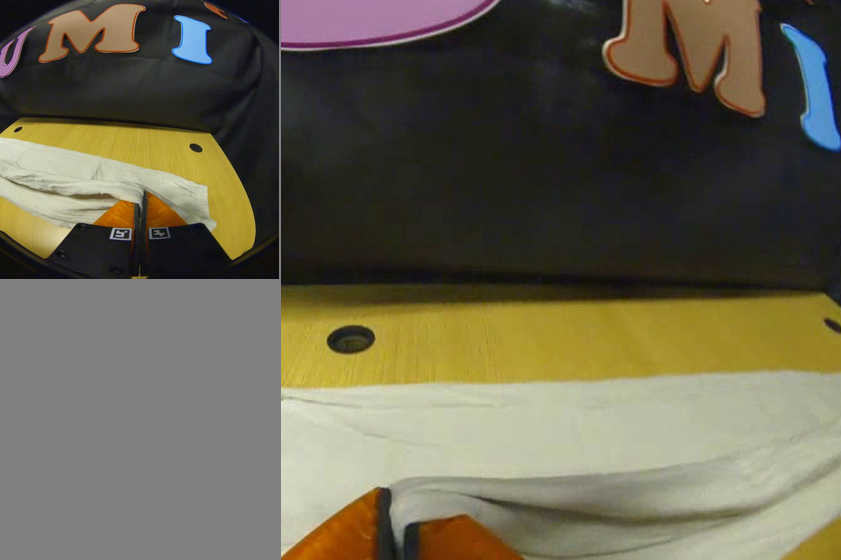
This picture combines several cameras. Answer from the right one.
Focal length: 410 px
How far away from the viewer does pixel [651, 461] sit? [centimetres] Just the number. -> 31.4
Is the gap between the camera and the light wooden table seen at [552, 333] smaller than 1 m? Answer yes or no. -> yes
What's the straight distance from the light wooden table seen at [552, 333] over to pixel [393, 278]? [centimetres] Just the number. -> 21.7
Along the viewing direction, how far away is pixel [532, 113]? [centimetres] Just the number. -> 36.2
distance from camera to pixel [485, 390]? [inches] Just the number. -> 14.0
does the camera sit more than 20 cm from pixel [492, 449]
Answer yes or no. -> yes
